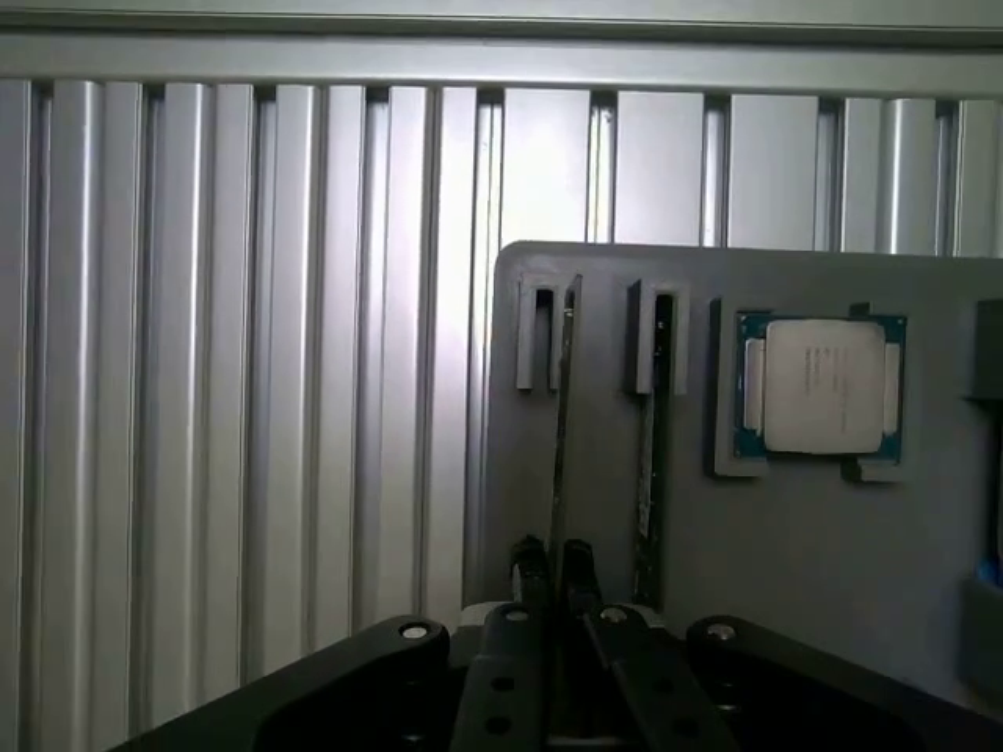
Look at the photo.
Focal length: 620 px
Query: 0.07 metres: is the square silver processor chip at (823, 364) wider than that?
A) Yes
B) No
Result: B
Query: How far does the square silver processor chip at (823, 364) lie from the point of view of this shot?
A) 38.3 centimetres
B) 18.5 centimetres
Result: B
